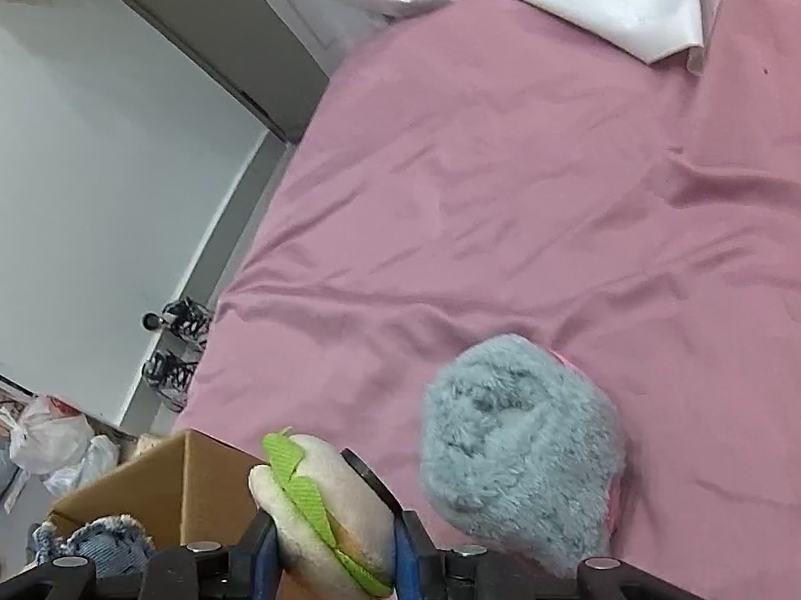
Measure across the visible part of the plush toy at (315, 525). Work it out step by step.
Real size ≈ 2.3 cm
Edge pixels: (281, 557), (365, 482)
Size in the image = √((365 - 281)² + (557 - 482)²) = 113 px
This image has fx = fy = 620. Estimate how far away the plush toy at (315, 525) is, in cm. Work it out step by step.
Depth = focal length · real size / size in the image = 620 · 2.3 / 113 = 12.6 cm
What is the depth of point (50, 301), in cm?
125.5
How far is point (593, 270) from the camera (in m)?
0.28
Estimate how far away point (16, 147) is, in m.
1.15
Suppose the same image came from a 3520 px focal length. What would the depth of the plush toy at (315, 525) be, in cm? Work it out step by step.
Depth = focal length · real size / size in the image = 3520 · 2.3 / 113 = 71.6 cm
